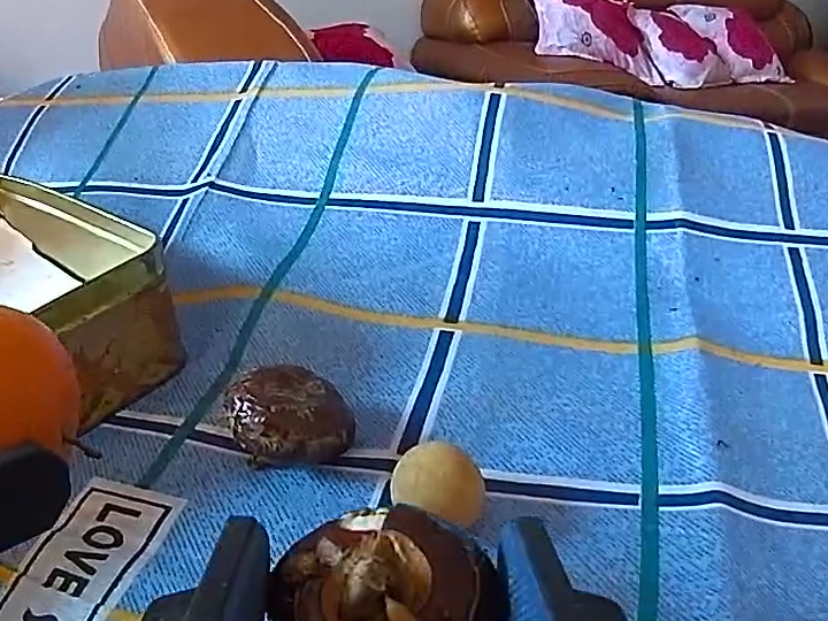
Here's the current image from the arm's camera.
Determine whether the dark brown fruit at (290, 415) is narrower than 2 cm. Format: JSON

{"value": false}

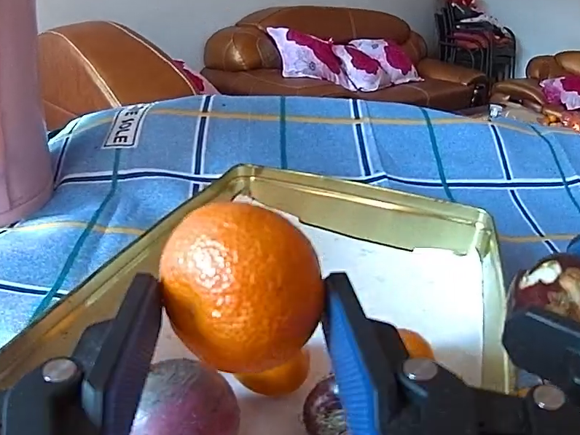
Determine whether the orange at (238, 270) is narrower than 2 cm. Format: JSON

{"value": false}

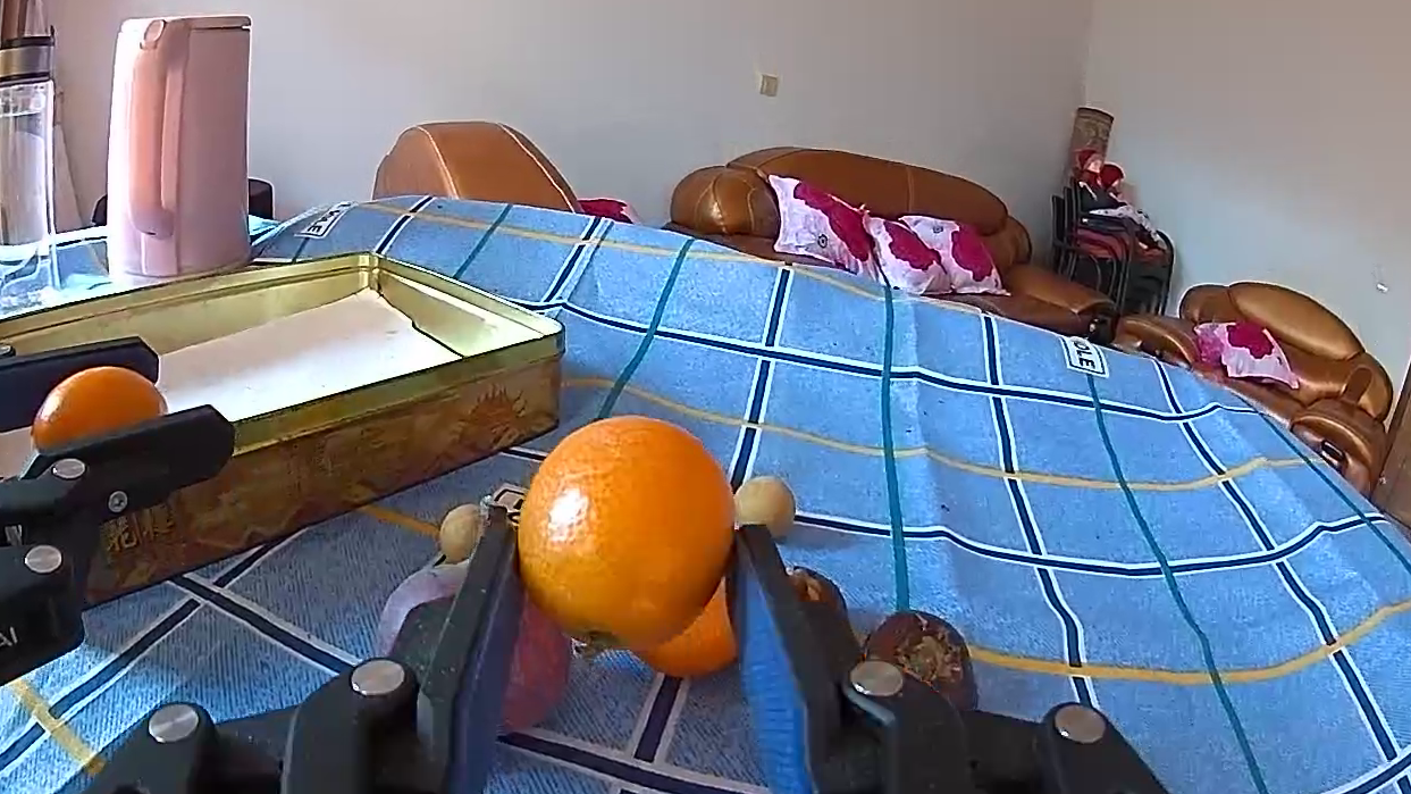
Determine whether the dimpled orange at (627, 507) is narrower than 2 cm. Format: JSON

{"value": false}

